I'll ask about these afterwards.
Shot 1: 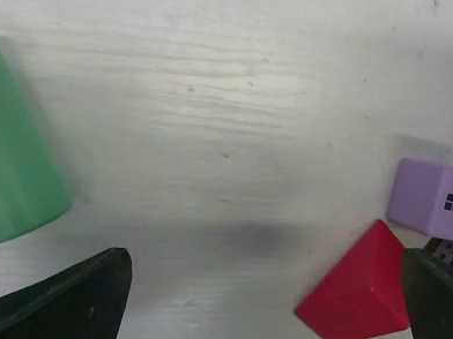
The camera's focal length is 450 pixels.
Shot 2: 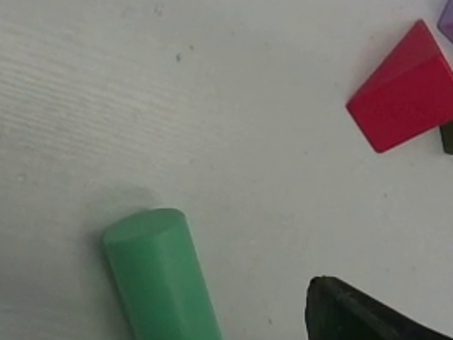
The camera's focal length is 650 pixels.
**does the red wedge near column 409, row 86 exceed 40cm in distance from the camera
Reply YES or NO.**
NO

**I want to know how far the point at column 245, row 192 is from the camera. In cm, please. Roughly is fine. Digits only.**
26

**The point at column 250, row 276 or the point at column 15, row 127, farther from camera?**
point at column 250, row 276

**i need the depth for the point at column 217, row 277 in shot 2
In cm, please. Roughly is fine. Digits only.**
25

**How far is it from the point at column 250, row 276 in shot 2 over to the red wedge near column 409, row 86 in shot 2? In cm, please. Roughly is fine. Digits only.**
10

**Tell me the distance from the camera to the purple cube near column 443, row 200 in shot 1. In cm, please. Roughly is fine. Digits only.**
17

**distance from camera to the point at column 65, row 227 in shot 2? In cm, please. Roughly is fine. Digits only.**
22

